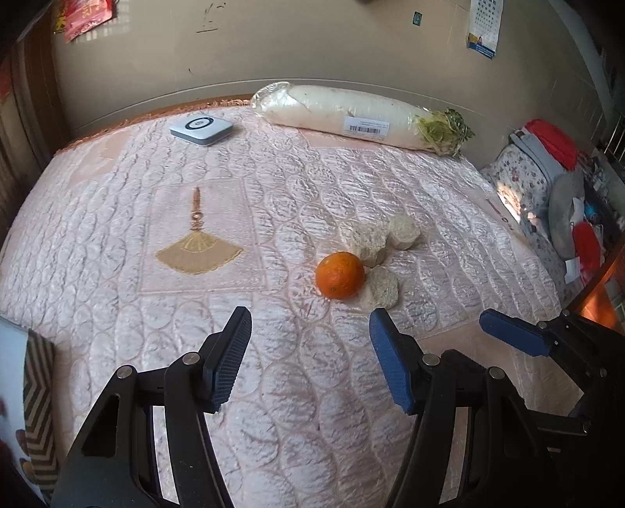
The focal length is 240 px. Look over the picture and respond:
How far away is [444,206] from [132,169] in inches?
15.69

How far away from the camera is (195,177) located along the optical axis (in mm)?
236

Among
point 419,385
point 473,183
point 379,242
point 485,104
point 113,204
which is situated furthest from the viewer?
point 485,104

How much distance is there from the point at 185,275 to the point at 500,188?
1336mm

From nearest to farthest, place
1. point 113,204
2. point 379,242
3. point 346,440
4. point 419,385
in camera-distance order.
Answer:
point 419,385 → point 346,440 → point 379,242 → point 113,204

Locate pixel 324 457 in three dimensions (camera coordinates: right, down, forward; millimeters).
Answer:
(10, 123, 108)

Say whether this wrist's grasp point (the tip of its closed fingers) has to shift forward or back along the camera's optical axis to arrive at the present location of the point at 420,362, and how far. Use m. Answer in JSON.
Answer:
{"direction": "back", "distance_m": 0.057}

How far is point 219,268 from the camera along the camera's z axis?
17.8 cm

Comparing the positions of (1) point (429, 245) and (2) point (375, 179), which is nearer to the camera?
(1) point (429, 245)

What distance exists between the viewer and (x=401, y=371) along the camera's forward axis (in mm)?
72

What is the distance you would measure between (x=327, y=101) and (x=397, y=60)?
51.4 cm

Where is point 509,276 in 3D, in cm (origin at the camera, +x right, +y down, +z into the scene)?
(22.7, 2.4, 20.2)

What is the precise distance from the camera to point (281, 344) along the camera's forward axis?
0.150m

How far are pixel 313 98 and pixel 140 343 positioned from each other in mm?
323

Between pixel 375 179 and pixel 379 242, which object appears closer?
pixel 379 242

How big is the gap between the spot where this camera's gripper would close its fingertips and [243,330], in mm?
39

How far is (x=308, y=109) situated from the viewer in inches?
10.67

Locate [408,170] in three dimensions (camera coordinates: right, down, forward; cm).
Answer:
(13.1, -11.2, 28.5)

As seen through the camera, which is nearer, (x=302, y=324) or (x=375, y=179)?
(x=302, y=324)

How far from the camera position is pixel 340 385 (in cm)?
13.8

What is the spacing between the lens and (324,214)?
222mm

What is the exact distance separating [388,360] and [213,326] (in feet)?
0.384

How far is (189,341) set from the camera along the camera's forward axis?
14.2 cm

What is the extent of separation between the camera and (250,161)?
0.259 meters

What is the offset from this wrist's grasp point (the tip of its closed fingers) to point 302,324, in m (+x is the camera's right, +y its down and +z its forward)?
(-0.004, 0.013, 0.030)

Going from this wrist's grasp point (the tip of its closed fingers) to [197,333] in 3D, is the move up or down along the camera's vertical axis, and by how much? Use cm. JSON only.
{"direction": "down", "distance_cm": 1.9}

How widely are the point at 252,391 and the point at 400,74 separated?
2.734 ft
